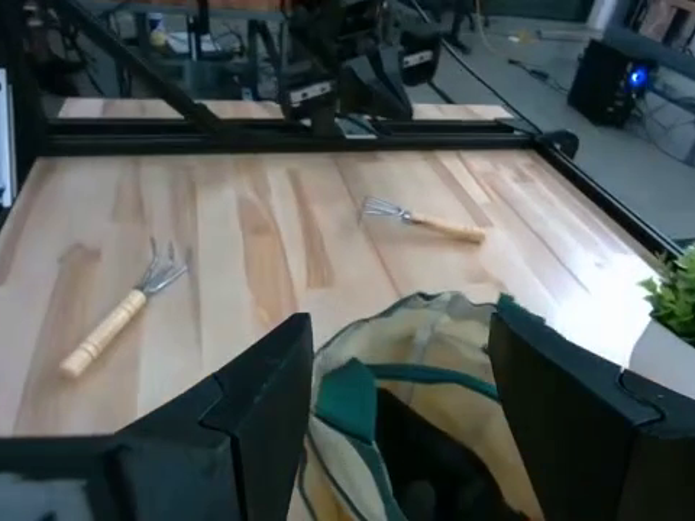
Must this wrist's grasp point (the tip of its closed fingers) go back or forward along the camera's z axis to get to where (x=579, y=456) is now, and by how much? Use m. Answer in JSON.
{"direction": "back", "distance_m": 0.038}

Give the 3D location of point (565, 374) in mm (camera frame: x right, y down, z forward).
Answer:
(35, 18, 73)

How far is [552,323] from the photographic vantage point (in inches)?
18.09

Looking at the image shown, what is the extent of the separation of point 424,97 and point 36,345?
3193 mm

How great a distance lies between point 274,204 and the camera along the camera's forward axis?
0.566 m

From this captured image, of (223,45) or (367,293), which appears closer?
(367,293)

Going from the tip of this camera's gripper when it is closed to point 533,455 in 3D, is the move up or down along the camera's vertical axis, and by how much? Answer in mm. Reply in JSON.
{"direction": "down", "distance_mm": 18}

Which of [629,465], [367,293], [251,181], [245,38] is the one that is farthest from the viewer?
[245,38]

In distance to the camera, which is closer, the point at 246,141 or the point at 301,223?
the point at 301,223

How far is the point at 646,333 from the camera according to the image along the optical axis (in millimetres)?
385

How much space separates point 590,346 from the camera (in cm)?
44.1

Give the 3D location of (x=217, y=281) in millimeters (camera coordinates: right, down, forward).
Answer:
(-123, 20, 455)

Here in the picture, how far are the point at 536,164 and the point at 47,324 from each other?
0.673 metres

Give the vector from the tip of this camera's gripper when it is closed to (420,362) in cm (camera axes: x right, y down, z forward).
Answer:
(2.8, 4.2, 16.6)

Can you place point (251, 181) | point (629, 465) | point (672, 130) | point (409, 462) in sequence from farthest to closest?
point (672, 130), point (251, 181), point (409, 462), point (629, 465)

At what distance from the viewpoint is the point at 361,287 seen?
47.1 cm

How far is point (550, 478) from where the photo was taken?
0.260 ft

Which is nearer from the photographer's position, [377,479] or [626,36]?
[377,479]

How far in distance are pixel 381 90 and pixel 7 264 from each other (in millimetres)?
383

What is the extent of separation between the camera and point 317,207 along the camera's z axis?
1.874 ft

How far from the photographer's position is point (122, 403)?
0.347 meters

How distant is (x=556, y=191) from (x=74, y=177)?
63.3 centimetres

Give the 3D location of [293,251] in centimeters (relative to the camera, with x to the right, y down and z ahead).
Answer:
(-5.7, -1.0, 50.3)

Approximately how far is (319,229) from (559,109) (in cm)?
344.1

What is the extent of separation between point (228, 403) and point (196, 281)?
1.333 ft

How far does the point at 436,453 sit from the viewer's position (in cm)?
23.5

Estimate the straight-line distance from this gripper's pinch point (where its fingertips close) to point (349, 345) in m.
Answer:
0.132
